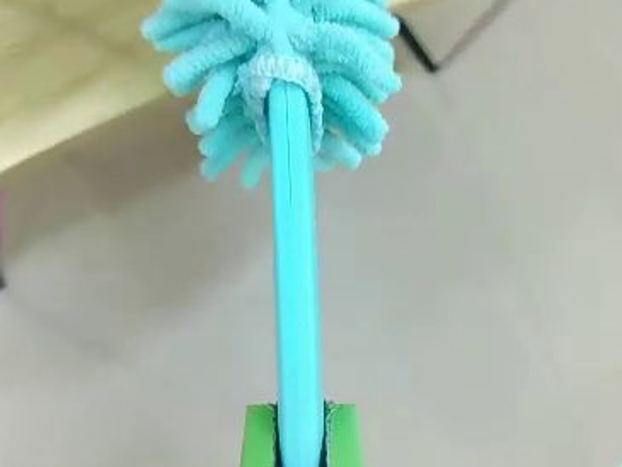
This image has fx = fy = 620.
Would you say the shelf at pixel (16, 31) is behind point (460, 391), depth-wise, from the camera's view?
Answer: No
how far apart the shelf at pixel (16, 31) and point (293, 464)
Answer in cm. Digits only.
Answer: 24.4
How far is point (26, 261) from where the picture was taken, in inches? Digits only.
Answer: 15.2
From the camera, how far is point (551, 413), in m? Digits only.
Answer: 0.474
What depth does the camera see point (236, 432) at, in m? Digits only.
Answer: 0.394
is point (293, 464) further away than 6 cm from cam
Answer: Yes
